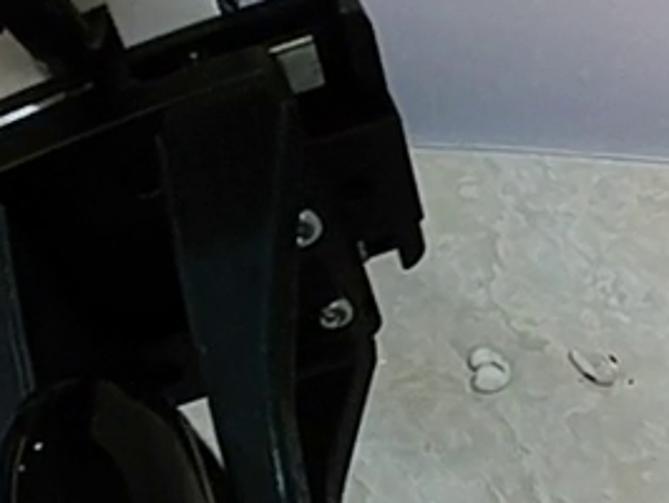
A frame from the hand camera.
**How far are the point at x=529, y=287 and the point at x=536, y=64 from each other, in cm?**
about 19.6 cm

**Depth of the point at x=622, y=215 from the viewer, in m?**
about 0.583 m

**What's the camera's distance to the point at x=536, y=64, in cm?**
about 63.4 cm

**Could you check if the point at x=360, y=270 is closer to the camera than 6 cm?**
no

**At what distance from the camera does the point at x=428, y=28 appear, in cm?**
about 61.9 cm

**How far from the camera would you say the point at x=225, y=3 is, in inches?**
about 8.1 in

